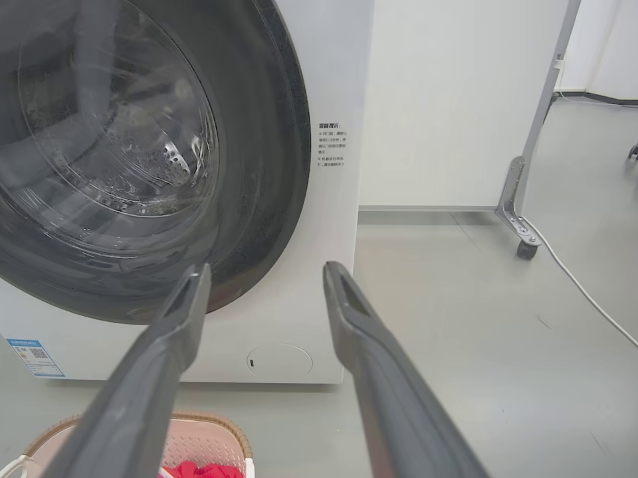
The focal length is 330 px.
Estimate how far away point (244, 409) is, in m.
0.61
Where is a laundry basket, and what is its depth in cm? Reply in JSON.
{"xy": [206, 440], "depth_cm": 45.6}
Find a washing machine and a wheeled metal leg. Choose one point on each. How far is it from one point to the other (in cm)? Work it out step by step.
Washing machine: pixel (120, 135), depth ≈ 41.2 cm
Wheeled metal leg: pixel (504, 211), depth ≈ 104.6 cm
Offset in the image plane ≈ 93.8 cm
Depth offset = 104.6 - 41.2 = 63.4 cm
Total distance = √(offset in the image plane² + depth offset²) = √(93.8² + 63.4²) = 113.2 cm
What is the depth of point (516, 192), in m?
1.02
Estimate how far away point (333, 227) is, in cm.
43.0
